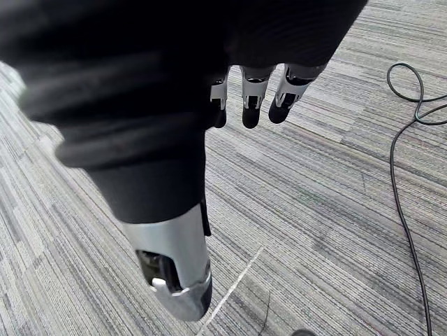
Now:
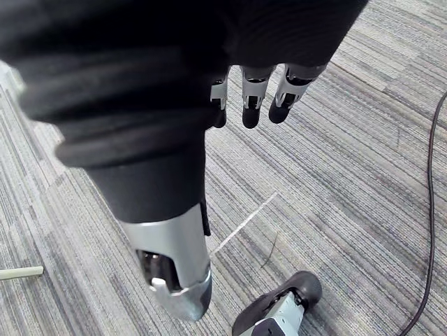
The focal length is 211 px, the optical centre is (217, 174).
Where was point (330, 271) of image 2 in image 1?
[330, 329]
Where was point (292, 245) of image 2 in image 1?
[286, 304]
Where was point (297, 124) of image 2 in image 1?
[270, 179]
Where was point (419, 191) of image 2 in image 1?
[395, 230]
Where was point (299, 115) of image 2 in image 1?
[272, 171]
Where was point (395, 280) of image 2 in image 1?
[396, 327]
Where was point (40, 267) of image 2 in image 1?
out of view
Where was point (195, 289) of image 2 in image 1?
on the gripper
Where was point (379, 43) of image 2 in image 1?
[328, 104]
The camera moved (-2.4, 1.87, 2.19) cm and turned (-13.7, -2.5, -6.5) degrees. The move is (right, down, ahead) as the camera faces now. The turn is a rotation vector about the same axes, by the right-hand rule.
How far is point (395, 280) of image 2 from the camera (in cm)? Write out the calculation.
Match in image 1: (396, 327)
Lens distortion: too large to triangulate
Depth ≈ 37.7 cm
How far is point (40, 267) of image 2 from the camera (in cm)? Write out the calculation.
Match in image 1: out of view, so can't triangulate
Depth ≈ 58.3 cm
